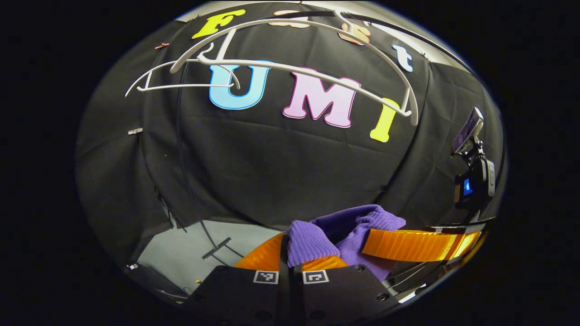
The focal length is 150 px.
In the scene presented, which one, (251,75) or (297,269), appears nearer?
(297,269)

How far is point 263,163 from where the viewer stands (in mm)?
690

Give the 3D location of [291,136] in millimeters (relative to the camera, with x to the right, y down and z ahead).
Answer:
(10, -148, 620)

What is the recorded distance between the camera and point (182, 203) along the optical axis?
0.791 meters

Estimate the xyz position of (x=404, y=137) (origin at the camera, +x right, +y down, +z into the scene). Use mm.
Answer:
(669, -183, 623)

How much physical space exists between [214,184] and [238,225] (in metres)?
0.417

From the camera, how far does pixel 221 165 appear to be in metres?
0.706

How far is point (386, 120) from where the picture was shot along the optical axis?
23.09 inches

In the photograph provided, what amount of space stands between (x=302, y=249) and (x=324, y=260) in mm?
19

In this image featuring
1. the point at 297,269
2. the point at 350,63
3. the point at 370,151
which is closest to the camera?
the point at 297,269

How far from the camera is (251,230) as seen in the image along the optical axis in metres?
0.920

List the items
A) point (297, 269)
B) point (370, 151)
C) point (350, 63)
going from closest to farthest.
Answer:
point (297, 269), point (350, 63), point (370, 151)

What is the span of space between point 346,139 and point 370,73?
42.5 cm

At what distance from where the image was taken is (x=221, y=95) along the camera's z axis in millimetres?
537

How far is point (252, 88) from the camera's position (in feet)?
1.735

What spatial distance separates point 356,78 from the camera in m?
0.507

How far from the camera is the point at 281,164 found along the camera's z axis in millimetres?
682

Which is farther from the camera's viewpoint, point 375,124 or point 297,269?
point 375,124

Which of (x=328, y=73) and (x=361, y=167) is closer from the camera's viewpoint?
(x=328, y=73)

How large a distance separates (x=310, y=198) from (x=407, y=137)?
2.313 ft

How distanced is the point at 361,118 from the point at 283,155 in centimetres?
42.7

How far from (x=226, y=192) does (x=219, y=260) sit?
1.667 feet

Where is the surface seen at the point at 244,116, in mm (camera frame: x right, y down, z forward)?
(-193, -248, 583)
